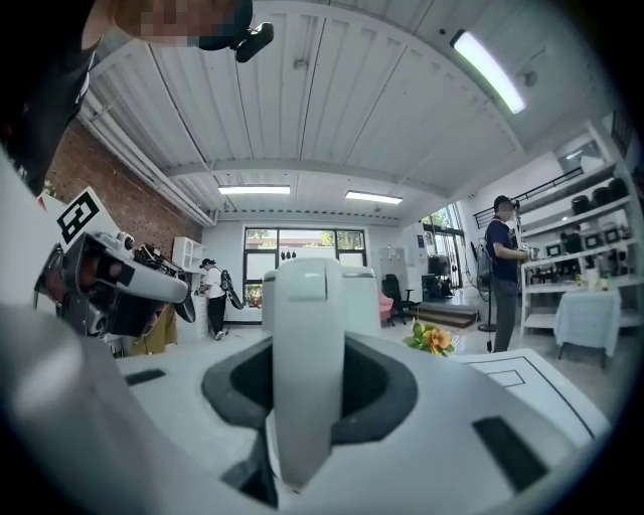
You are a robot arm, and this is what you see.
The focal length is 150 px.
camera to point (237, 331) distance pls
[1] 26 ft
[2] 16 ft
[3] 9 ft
[3]
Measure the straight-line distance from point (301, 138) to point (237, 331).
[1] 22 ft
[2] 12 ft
[2]
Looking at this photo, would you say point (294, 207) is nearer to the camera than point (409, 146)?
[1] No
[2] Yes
[1]
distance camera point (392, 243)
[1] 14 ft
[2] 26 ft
[1]
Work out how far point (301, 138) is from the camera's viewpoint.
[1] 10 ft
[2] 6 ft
[2]
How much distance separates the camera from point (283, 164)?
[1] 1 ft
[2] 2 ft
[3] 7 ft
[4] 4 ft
[3]
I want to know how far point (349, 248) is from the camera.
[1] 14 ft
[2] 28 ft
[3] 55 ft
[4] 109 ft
[1]
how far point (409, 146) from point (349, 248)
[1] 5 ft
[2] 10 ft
[2]
